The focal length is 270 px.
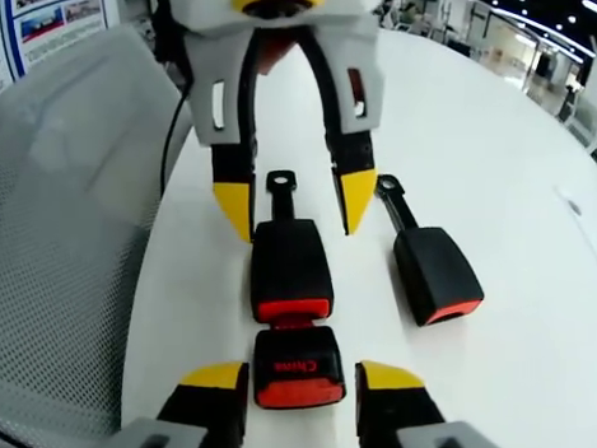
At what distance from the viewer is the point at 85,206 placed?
0.174m

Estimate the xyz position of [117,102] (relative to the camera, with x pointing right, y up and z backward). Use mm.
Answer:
(-193, 137, -222)

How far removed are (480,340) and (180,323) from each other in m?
0.227

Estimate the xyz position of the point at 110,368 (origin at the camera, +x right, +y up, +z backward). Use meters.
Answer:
(-0.145, -0.108, -0.146)

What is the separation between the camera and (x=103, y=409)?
4.65 inches

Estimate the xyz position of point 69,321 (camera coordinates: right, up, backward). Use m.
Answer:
(-0.166, -0.067, -0.132)

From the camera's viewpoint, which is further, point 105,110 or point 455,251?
point 105,110

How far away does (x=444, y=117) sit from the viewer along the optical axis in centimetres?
40.4

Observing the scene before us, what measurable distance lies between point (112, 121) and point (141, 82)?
8.9 centimetres

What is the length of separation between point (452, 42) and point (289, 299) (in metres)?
5.765

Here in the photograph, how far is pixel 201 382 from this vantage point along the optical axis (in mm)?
79

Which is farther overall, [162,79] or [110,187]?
[162,79]

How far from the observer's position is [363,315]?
177mm

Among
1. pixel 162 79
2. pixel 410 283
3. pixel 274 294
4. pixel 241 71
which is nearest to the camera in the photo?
pixel 241 71

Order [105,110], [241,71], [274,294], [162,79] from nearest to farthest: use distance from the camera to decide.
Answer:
1. [241,71]
2. [274,294]
3. [105,110]
4. [162,79]

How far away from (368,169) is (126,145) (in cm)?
24.1

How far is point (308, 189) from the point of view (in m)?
0.259

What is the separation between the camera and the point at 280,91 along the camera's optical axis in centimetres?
43.0

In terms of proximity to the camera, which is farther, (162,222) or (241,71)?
(162,222)

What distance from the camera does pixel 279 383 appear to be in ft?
0.396

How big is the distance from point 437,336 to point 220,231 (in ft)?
0.631

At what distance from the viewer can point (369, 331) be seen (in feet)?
0.552

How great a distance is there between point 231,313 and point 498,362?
0.211 m
